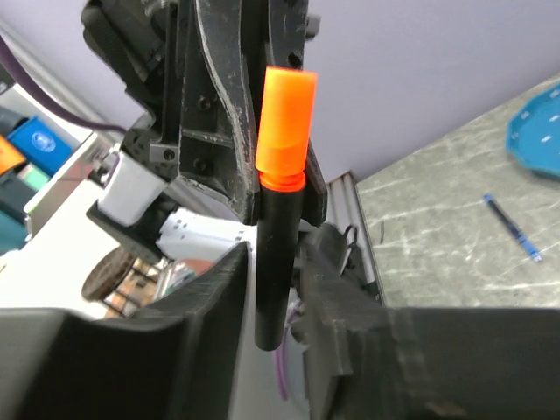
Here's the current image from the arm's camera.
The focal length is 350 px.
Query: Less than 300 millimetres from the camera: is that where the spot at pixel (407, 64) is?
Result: No
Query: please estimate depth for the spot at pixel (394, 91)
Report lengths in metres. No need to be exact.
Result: 0.59 metres
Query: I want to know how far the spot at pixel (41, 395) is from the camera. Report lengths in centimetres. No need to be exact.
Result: 3 centimetres
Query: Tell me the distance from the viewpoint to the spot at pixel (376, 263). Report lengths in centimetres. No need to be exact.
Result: 52 centimetres
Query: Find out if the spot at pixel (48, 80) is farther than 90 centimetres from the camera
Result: No
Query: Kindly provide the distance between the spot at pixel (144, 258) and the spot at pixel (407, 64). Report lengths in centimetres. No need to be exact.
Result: 52 centimetres
